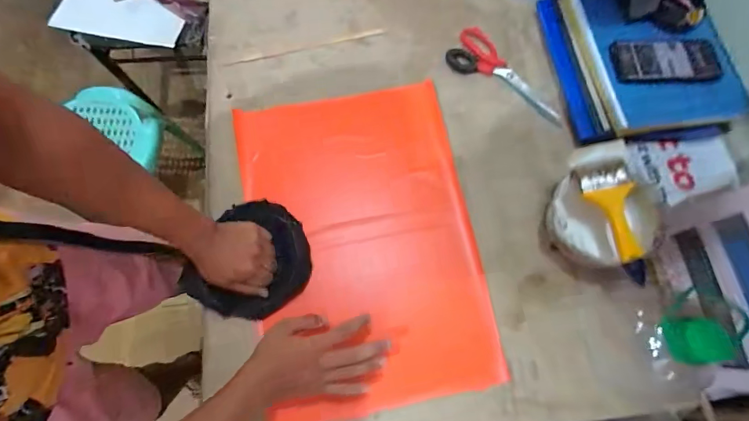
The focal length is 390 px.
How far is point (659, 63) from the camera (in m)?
0.628
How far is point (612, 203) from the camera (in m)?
0.514
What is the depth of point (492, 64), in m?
0.672
